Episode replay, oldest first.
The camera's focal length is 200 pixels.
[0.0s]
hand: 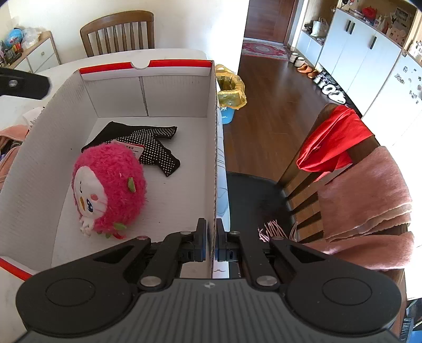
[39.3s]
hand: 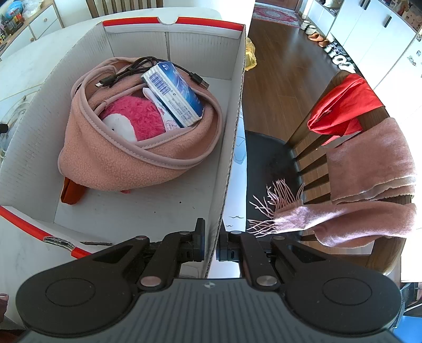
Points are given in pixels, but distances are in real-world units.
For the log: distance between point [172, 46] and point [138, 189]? 20.0 centimeters
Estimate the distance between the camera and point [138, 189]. 21.1 centimeters
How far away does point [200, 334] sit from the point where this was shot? 3.5 centimeters
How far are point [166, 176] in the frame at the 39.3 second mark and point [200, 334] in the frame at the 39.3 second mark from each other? 13.8 centimeters
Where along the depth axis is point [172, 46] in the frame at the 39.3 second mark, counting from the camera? 22.7 centimeters
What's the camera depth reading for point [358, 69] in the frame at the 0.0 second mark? 122.6 centimeters
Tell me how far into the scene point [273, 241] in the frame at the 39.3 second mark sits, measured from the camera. 8.3 centimeters
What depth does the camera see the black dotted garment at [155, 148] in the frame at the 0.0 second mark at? 25.0 centimeters
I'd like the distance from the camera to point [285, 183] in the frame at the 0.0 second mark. 59.7 centimeters
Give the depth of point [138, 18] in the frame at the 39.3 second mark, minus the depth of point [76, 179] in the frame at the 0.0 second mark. 2.5 centimeters
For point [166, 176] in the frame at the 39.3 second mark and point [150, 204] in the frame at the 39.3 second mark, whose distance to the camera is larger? point [150, 204] in the frame at the 39.3 second mark
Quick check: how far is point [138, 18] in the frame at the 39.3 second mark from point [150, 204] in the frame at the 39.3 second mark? 24.0 centimeters
